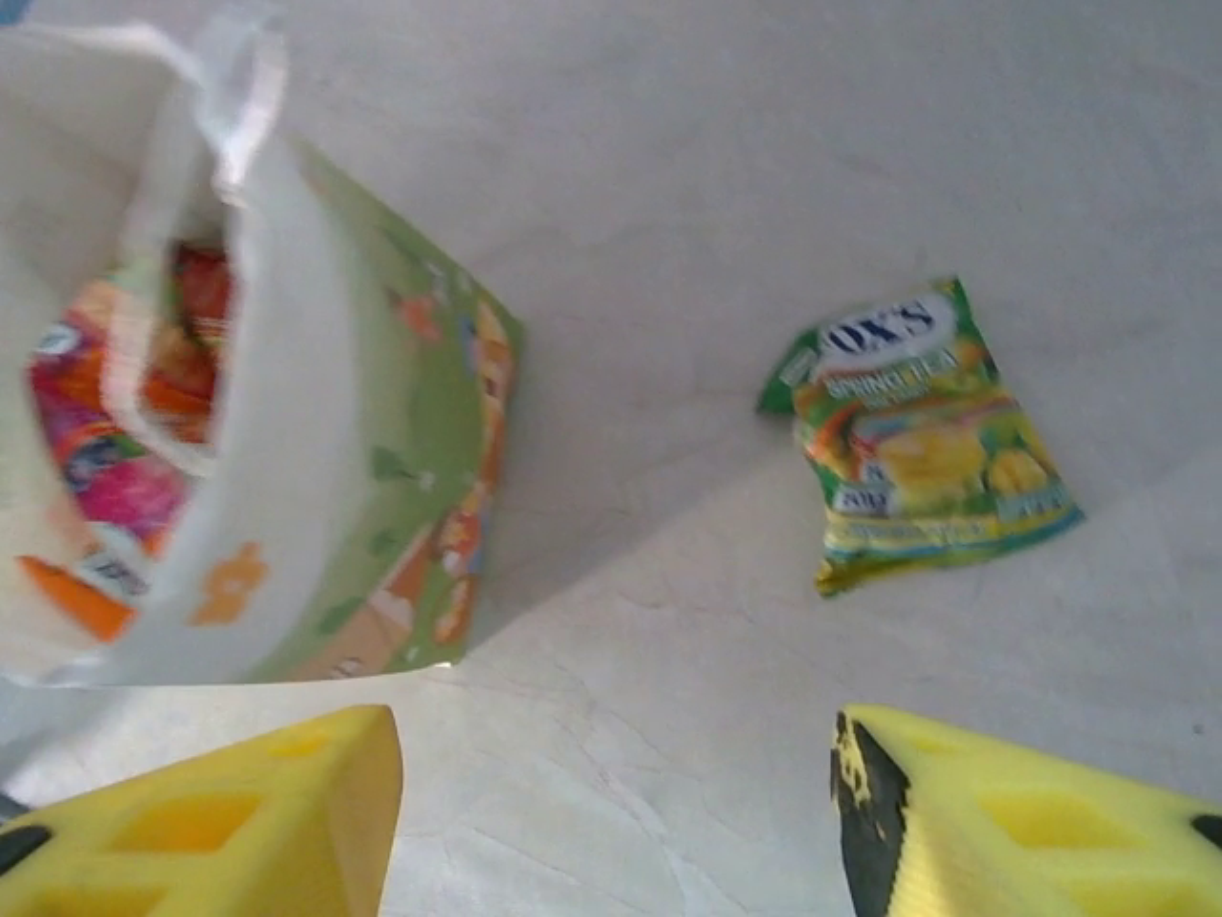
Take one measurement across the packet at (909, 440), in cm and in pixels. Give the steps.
Real size ≈ 13.7 cm
Endpoints: (862, 310), (954, 565)
Size in pixels = √((954 - 862)² + (565 - 310)²) = 271 px
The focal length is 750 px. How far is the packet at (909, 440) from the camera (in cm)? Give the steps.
Distance = focal length · real size / size in pixels = 750 · 13.7 / 271 = 37.9 cm
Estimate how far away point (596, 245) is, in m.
0.464
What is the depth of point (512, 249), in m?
0.475
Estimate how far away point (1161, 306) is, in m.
0.389
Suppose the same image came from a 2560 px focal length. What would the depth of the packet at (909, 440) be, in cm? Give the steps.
Distance = focal length · real size / size in pixels = 2560 · 13.7 / 271 = 129.4 cm
